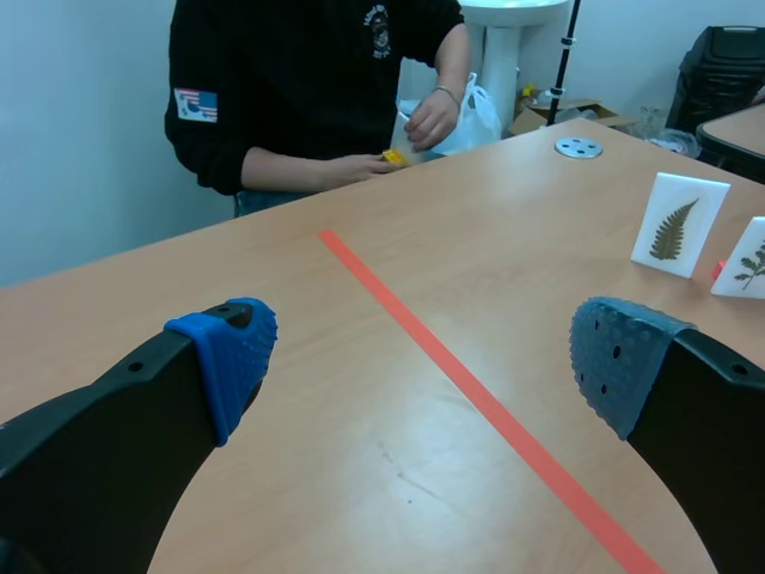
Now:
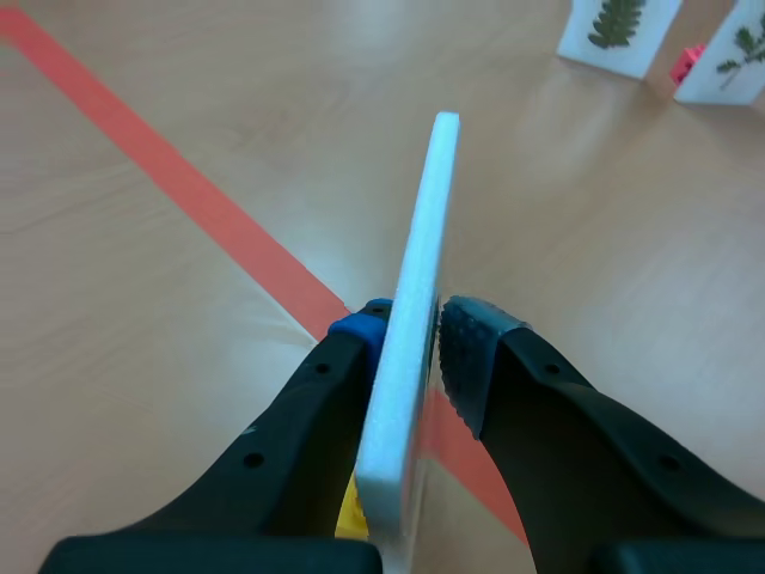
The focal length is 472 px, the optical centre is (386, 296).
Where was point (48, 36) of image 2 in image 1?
[346, 247]
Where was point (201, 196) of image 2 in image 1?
[422, 334]
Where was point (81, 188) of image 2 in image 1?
[368, 325]
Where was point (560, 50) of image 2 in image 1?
[632, 258]
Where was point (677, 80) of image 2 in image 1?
[712, 280]
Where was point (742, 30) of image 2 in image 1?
[744, 258]
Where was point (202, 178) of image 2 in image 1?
[422, 325]
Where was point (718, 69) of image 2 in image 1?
[736, 278]
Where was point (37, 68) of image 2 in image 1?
[343, 264]
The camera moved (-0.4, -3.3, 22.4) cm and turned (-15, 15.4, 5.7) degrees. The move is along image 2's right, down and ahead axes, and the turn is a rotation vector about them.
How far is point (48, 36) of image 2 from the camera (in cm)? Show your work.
Match in image 1: (346, 247)
Lens distortion: small
With the camera's turn undone = (346, 247) rotated by (15, -15.4, -5.7) degrees = (192, 119)
Parallax in x = 192 - 48 = 144 px
Pixels from centre = 192 - 386 = -194 px
Depth = (focal length × move right - pixels from centre × move ahead) / parallax = (472 × (-0.4) - (-194) × 22.4) / 144 = (-188.8 - (-4345.6)) / 144 = 4156.8 / 144 = 28.9 cm
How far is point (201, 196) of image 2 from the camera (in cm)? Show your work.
Match in image 1: (422, 334)
Lens distortion: small
With the camera's turn undone = (422, 334) rotated by (15, -15.4, -5.7) degrees = (290, 211)
Parallax in x = 290 - 201 = 89 px
Pixels from centre = 290 - 386 = -96 px
Depth = (focal length × move right - pixels from centre × move ahead) / parallax = (472 × (-0.4) - (-96) × 22.4) / 89 = (-188.8 - (-2150.4)) / 89 = 1961.6 / 89 = 22.0 cm
